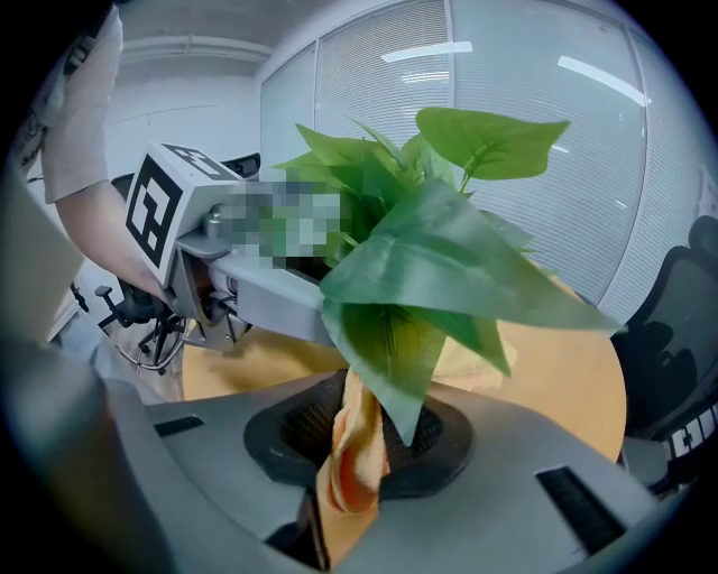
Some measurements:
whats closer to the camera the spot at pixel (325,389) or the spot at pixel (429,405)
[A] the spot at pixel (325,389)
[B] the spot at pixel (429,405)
[B] the spot at pixel (429,405)
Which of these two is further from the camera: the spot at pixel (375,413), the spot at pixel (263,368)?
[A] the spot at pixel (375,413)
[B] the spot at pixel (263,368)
[B] the spot at pixel (263,368)
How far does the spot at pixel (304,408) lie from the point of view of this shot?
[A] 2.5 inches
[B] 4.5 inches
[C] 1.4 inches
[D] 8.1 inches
[A] 2.5 inches
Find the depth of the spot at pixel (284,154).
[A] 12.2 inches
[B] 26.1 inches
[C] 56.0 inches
[C] 56.0 inches
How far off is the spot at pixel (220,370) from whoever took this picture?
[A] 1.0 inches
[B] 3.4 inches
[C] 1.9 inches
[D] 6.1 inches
[D] 6.1 inches
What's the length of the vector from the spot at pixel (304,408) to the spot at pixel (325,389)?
0.8 inches
